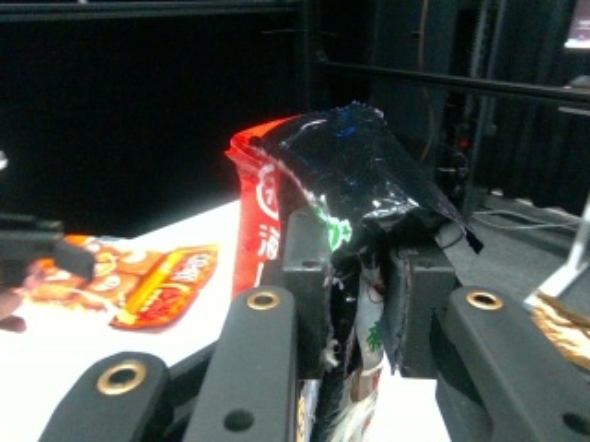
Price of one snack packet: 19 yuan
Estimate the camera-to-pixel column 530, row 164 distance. 202.5 centimeters
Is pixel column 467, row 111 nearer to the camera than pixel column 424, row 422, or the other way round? pixel column 424, row 422
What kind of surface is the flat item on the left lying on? A bright white surface.
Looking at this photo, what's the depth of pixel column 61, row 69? 112.8 centimeters
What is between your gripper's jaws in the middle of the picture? It is a shiny, crinkled black plastic packet.
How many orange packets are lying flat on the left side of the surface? One.
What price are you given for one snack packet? One snack packet costs 19 yuan.
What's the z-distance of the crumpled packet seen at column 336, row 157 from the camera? 10.2 centimeters
